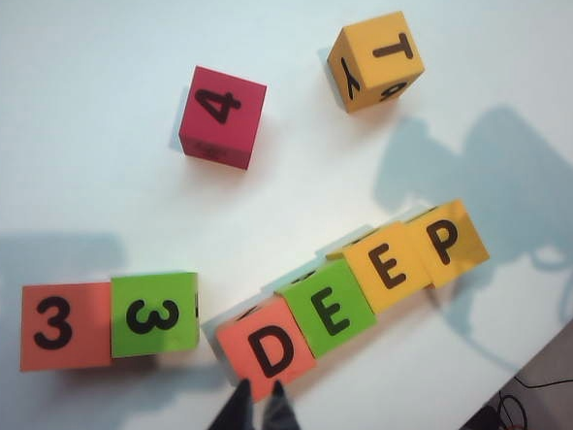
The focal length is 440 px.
point (x=471, y=421) vs point (x=45, y=145), which is further away -> point (x=471, y=421)
Need depth of point (x=287, y=177) from the camera. [cm] Roughly is fine. Digits only. -> 36
Could you work out the distance between point (x=547, y=288) and point (x=45, y=145), in cm? Roughly is fine. Digits only. -> 43
What's the depth to point (x=482, y=89), in cm? Roughly is fine. Digits only. -> 40
Estimate the true distance between point (x=471, y=421) and point (x=501, y=316). [cm] Roughly is fine. Digits only. -> 76
Quick one: depth of point (x=547, y=288), in cm? Roughly is fine. Digits only. -> 38
Depth to point (x=501, y=316), please. [cm] Roughly is fine. Digits only. -> 37
Tell me how far it is between point (x=28, y=258) and point (x=287, y=177). [cm] Roughly is fine. Digits only. -> 20
